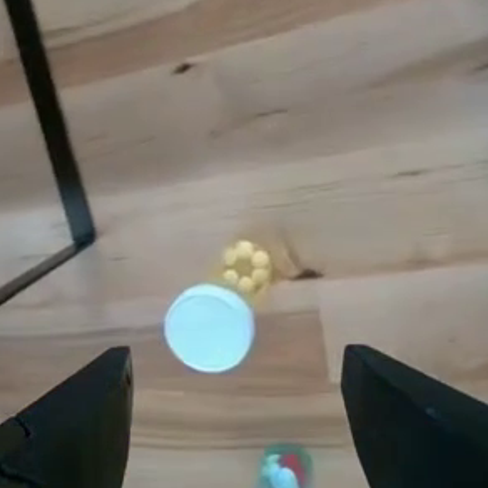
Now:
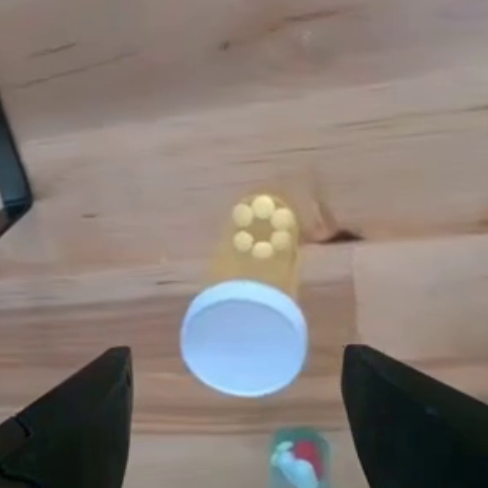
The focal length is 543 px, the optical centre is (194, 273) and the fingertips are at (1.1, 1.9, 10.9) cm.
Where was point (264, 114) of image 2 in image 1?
[244, 181]
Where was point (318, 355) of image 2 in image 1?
[298, 375]
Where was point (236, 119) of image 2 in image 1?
[224, 184]
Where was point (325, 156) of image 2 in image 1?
[289, 211]
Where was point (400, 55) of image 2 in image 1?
[337, 138]
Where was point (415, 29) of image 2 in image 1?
[346, 119]
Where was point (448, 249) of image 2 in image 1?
[390, 284]
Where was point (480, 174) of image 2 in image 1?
[406, 224]
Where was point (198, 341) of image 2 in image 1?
[178, 327]
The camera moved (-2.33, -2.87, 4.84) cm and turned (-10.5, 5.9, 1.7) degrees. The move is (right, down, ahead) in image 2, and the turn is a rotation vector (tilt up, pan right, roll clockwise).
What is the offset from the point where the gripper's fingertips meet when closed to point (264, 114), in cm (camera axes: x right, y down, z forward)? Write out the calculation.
Match in image 1: (244, 181)
Lens distortion: small
Corrected for the turn = (244, 181) rotated by (10.5, -5.9, -1.7) degrees = (184, 74)
Parallax in x = 184 - 264 = -80 px
Pixels from centre = 184 - 194 = -10 px
Depth = (focal length * move right - pixels from centre * move ahead) / parallax = (543 * (-2.33) - (-10) * 4.84) / (-80) = (-1265.19 - (-48.4)) / (-80) = -1216.79 / (-80) = 15.2 cm
Right of the camera = (x - centre x) * depth / focal length = (264 - 194) * 15.2 / 543 = 2.0 cm
Down from the camera = (y - centre y) * depth / focal length = (114 - 273) * 15.2 / 543 = -4.5 cm
Offset = (right, down, depth) - fingertips = (2.0, -4.5, 15.2) - (1.1, 1.9, 10.9) = (0.9, -6.4, 4.3) cm
Between the fingers? no
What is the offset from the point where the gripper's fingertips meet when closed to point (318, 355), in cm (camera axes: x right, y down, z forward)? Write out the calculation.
Match in image 1: (298, 375)
Lens distortion: small
Corrected for the turn = (298, 375) rotated by (10.5, -5.9, -1.7) degrees = (241, 271)
Parallax in y = 271 - 355 = -84 px
Pixels from centre = 271 - 273 = -2 px
Depth = (focal length * move down - pixels from centre * move ahead) / parallax = (543 * (-2.87) - (-2) * 4.84) / (-84) = (-1558.41 - (-9.68)) / (-84) = -1548.73 / (-84) = 18.4 cm
Right of the camera = (x - centre x) * depth / focal length = (318 - 194) * 18.4 / 543 = 4.2 cm
Down from the camera = (y - centre y) * depth / focal length = (355 - 273) * 18.4 / 543 = 2.8 cm
Offset = (right, down, depth) - fingertips = (4.2, 2.8, 18.4) - (1.1, 1.9, 10.9) = (3.1, 0.9, 7.5) cm
Between the fingers? no
